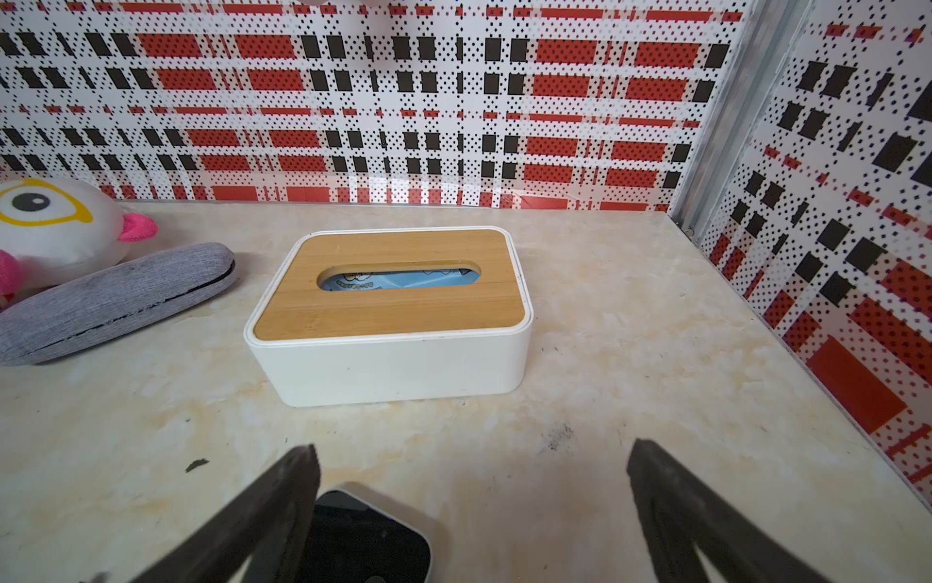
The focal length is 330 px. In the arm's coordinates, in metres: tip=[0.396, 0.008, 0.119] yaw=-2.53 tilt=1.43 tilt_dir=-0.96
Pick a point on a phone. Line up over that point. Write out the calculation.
Phone: at (360, 547)
Going straight down, the gripper lands: below the image
Error right in the image ≈ -0.054 m
Error up in the image ≈ 0.015 m
Image right, in the arm's axes = (cos(yaw), sin(yaw)) = (cos(-2.53), sin(-2.53)) = (-0.819, -0.574)
Image up, in the arm's axes = (-sin(yaw), cos(yaw)) = (0.574, -0.819)
Move = error right × image right + error up × image up = -0.054 × (-0.819, -0.574) + 0.015 × (0.574, -0.819) = (0.053, 0.019) m
New position = tip + move = (0.396, 0.008) + (0.053, 0.019) = (0.449, 0.027) m
Length of the move = √(0.053² + 0.019²) = 0.056 m
Lined up already (within 0.02 m)? 0.056 ≥ 0.02, so no
